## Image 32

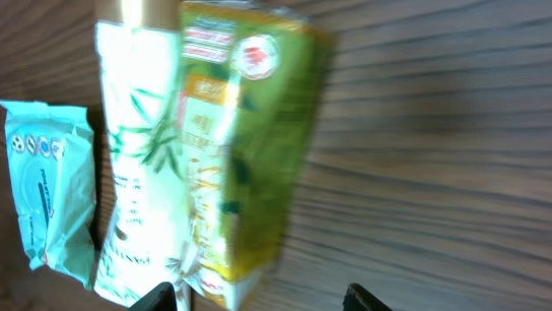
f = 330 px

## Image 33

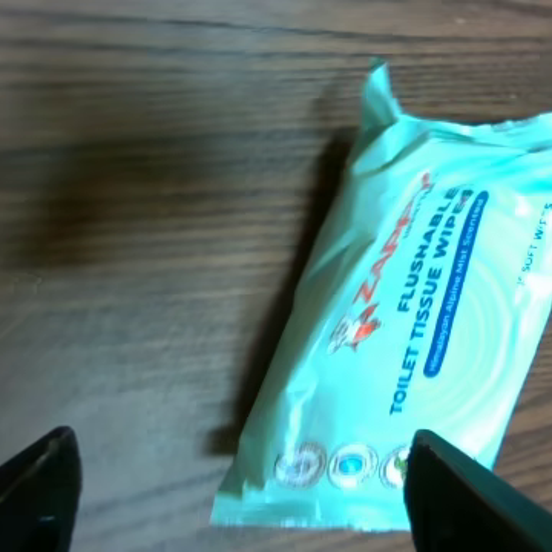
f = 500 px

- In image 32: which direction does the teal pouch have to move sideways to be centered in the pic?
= right
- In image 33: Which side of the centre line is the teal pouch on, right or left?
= right
